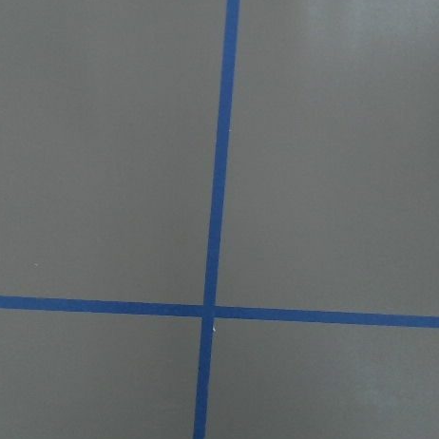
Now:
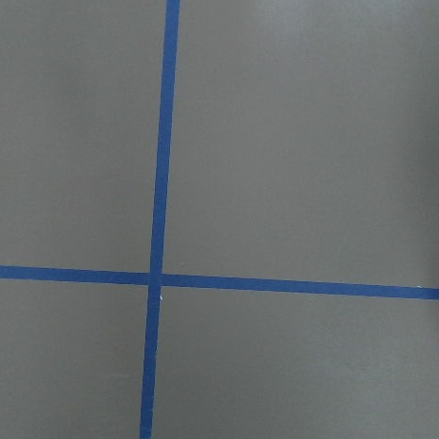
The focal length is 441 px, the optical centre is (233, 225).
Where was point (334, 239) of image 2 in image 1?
[386, 271]
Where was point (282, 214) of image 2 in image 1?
[334, 246]
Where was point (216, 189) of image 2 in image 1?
[268, 222]
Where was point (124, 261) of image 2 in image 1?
[178, 294]
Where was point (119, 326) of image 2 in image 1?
[173, 357]
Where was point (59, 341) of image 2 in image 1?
[115, 372]
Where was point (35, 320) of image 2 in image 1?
[92, 351]
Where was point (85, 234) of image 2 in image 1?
[142, 267]
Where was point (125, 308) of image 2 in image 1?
[180, 339]
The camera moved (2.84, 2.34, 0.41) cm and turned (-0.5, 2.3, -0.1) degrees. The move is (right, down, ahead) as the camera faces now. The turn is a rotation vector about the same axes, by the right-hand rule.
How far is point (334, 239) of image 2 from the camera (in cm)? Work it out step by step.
Match in image 1: (386, 271)
Lens distortion: small
Without the rotation = (386, 271) rotated by (0.5, -2.3, 0.1) degrees = (366, 267)
Parallax in x = 366 - 334 = 32 px
Pixels from centre = 366 - 233 = 133 px
Depth = (focal length * move right - pixels from centre * move ahead) / parallax = (441 * 2.84 - 133 * 0.41) / 32 = (1252.44 - 54.53) / 32 = 1197.91 / 32 = 37.4 cm
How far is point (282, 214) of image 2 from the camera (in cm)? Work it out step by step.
Match in image 1: (334, 246)
Lens distortion: small
Without the rotation = (334, 246) rotated by (0.5, -2.3, 0.1) degrees = (315, 242)
Parallax in x = 315 - 282 = 33 px
Pixels from centre = 315 - 233 = 82 px
Depth = (focal length * move right - pixels from centre * move ahead) / parallax = (441 * 2.84 - 82 * 0.41) / 33 = (1252.44 - 33.62) / 33 = 1218.82 / 33 = 36.9 cm
